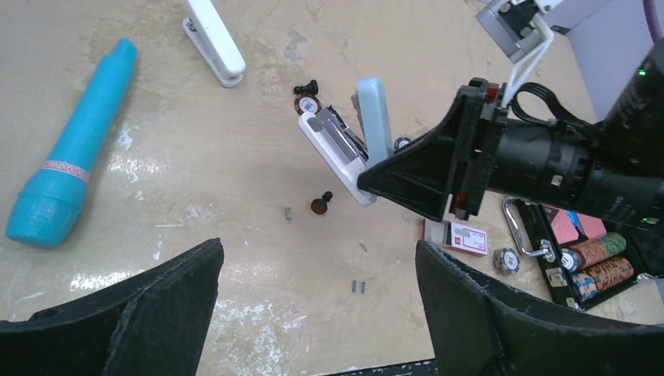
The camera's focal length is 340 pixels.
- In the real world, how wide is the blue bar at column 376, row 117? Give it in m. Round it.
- approximately 0.02 meters
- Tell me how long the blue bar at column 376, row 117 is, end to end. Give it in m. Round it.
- approximately 0.07 meters
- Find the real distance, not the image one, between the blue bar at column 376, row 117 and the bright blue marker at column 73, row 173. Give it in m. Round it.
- approximately 0.27 meters
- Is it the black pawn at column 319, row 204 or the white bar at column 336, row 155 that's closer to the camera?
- the white bar
